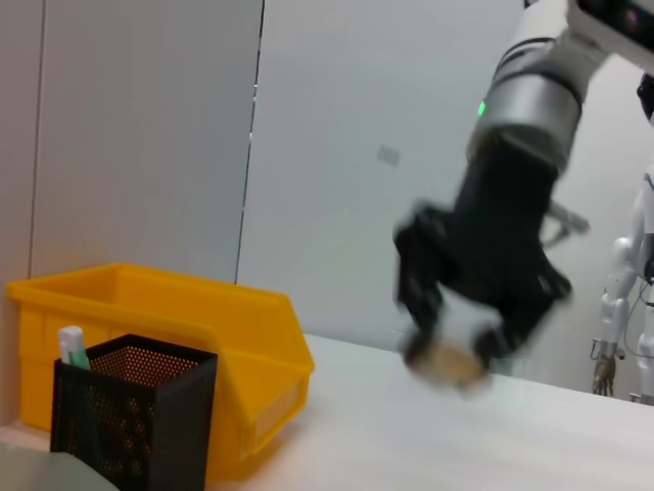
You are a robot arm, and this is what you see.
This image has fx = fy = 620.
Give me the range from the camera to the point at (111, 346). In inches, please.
16.5 in.
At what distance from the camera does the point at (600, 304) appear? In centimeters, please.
251.4 cm.
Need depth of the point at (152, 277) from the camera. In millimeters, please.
605 mm.
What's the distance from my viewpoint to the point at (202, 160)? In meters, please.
0.767 m.
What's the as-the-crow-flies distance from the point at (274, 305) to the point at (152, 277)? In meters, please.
0.130 m.
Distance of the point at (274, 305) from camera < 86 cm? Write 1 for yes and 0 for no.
1
